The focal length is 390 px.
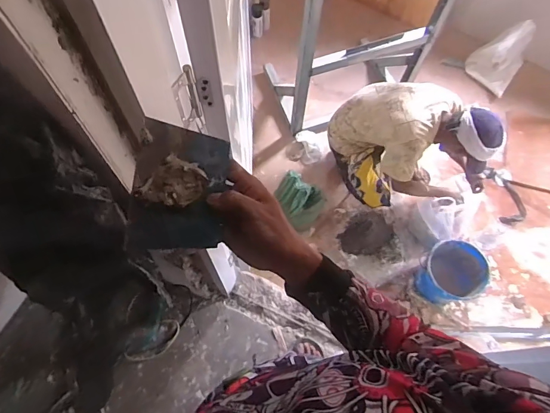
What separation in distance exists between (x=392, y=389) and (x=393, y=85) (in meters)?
1.52

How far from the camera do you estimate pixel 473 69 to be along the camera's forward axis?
2385 mm

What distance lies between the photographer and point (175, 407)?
1.35 meters

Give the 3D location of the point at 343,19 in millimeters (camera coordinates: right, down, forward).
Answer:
(401, -1094, 2263)

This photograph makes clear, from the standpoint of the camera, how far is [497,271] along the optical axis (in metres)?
1.98

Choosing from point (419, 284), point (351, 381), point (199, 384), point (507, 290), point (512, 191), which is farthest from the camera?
point (512, 191)

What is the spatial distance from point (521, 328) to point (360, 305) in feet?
6.24

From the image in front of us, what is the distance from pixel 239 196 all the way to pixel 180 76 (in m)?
0.22

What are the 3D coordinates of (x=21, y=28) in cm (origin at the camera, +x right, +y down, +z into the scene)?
(-21.4, -14.9, 32.5)

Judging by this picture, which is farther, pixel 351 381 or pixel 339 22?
pixel 339 22

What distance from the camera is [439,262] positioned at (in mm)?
1673

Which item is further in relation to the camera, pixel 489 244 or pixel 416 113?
pixel 489 244

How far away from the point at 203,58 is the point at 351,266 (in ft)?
4.77

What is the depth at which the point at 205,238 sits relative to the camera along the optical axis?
45.1 centimetres

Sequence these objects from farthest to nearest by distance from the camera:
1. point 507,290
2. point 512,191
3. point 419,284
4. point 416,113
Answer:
point 512,191 → point 507,290 → point 419,284 → point 416,113

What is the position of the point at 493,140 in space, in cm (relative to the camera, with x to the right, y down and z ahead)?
(83.9, -25.3, 148.1)

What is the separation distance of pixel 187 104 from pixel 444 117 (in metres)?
1.25

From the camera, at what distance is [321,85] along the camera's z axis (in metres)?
2.29

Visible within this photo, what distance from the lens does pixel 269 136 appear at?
2132 mm

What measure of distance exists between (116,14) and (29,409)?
1462 mm

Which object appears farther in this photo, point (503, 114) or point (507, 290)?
point (503, 114)

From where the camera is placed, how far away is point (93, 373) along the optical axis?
1.37 m

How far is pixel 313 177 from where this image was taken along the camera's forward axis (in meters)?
2.19
